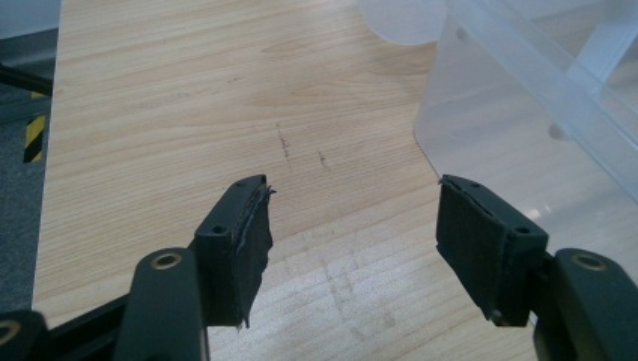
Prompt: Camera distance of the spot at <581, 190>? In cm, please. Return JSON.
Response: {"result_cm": 11.5}

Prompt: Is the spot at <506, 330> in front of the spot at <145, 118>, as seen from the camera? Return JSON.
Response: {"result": true}

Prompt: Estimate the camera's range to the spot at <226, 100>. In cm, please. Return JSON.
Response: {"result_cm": 23.7}

